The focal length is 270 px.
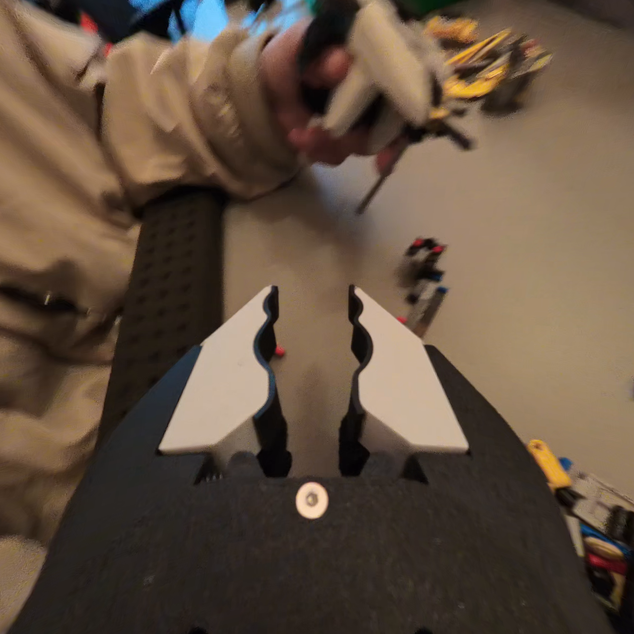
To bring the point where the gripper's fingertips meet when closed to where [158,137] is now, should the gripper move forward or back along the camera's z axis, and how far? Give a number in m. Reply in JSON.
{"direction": "forward", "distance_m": 0.137}

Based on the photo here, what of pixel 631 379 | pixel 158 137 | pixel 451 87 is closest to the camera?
pixel 631 379

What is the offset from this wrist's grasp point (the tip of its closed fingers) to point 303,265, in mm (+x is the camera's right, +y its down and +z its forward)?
(-12, -34, 107)

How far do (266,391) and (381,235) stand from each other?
217 mm

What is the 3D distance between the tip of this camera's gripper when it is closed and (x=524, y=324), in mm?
157

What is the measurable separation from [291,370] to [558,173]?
0.30 metres

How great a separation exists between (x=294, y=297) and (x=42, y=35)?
34.4 cm

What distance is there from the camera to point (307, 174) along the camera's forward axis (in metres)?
0.32

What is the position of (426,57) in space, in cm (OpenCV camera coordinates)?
(5.8, -13.8, 14.2)

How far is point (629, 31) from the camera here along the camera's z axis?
0.30 metres

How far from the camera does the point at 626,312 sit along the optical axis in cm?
18.1

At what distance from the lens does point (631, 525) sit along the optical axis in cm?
13.4

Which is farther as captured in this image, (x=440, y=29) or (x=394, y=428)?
(x=440, y=29)

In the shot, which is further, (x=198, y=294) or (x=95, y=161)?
(x=95, y=161)

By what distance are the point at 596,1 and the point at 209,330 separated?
577 mm

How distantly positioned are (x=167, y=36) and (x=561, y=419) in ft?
4.30

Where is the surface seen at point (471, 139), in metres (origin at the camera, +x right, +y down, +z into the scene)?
(0.163, -0.188, 0.282)

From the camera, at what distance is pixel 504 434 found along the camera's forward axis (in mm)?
65

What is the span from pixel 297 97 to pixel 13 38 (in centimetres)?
26.5

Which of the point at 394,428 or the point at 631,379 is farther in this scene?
the point at 631,379

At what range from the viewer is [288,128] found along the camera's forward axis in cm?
23.3

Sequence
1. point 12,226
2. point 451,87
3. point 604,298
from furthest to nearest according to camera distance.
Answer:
1. point 451,87
2. point 12,226
3. point 604,298

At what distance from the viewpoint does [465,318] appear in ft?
0.67

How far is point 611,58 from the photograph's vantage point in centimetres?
28.7

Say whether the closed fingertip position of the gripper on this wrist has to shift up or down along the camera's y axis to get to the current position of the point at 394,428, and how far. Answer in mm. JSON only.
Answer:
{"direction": "down", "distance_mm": 43}

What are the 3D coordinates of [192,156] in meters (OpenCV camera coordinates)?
(-0.132, -0.170, 0.281)

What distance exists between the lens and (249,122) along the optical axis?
0.820 ft
